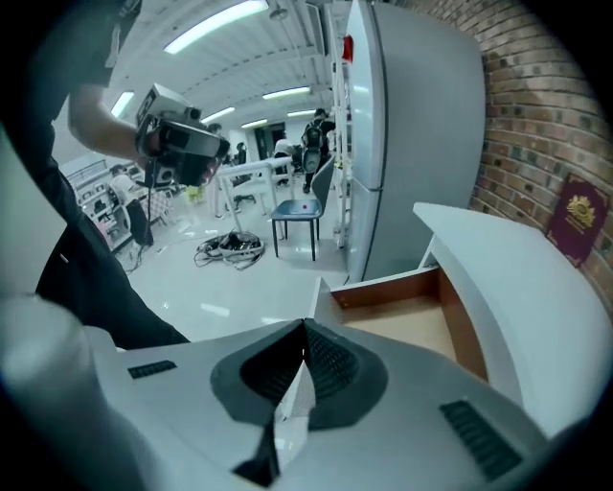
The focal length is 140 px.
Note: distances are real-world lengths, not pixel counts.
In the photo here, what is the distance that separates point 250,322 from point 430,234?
1155mm

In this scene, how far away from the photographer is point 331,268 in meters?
1.137

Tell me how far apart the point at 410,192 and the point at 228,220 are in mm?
2230

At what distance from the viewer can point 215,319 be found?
85.3 centimetres

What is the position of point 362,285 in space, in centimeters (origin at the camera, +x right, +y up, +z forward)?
(13.9, -9.6, 33.9)

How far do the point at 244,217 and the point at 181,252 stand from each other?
100.4cm

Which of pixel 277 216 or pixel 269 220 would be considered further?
pixel 269 220

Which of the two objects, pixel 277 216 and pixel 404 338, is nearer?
pixel 404 338

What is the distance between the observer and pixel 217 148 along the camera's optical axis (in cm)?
13.3

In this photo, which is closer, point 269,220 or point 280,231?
point 280,231

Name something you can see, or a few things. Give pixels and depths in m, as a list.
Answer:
- drawer (407,312): 0.311 m

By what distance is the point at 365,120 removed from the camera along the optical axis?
0.447 m

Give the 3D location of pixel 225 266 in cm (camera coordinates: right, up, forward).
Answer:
(-76.4, -18.5, 126.0)

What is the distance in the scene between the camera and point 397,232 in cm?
61.8

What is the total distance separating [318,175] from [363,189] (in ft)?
0.936

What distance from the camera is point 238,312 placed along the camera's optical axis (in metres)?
0.901

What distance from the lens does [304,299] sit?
0.951m

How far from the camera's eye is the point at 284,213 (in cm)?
103.5
